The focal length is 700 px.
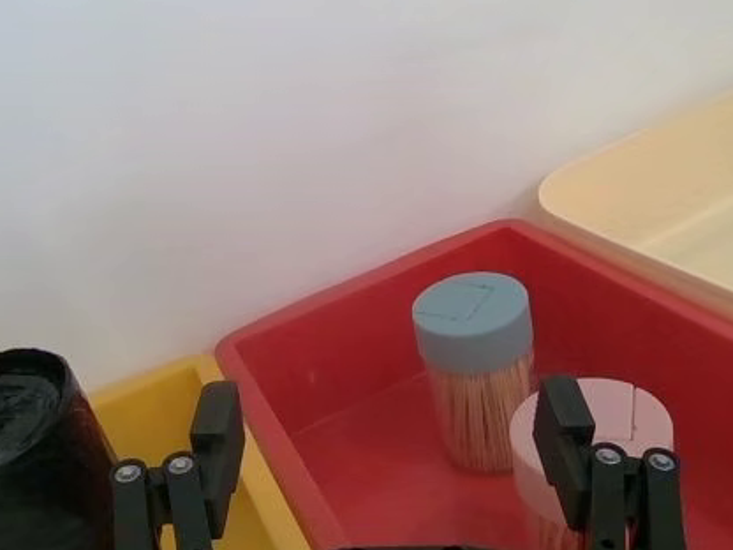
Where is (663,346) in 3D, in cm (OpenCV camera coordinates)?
(12.4, 3.0, 28.7)

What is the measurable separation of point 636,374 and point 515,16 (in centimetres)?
20.1

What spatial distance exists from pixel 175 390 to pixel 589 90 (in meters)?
0.291

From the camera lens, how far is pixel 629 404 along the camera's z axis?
0.217 meters

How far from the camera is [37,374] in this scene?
15.7 centimetres

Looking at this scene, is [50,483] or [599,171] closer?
[50,483]

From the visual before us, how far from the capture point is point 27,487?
0.133m

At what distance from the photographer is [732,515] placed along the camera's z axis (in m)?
0.264

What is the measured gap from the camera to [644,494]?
14.0 cm

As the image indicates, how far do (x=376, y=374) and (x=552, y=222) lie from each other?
12.3cm

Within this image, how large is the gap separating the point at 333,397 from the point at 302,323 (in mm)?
47

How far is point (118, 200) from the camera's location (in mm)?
307

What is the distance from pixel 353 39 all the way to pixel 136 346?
179 mm

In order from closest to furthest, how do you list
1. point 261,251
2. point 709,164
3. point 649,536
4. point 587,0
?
point 649,536
point 261,251
point 587,0
point 709,164

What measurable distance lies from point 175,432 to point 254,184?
4.99 inches

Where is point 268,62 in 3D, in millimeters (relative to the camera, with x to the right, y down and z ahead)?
(-45, -97, 325)

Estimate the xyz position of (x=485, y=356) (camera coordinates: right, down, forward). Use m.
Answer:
(0.048, 0.033, 0.279)

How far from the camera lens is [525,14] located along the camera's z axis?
384 mm

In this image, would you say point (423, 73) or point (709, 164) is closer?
point (423, 73)

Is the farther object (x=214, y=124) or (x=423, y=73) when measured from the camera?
(x=423, y=73)

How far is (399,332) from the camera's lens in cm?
37.6

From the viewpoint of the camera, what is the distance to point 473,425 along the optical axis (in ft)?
0.982

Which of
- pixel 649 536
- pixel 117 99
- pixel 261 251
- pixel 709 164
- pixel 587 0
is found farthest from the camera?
pixel 709 164
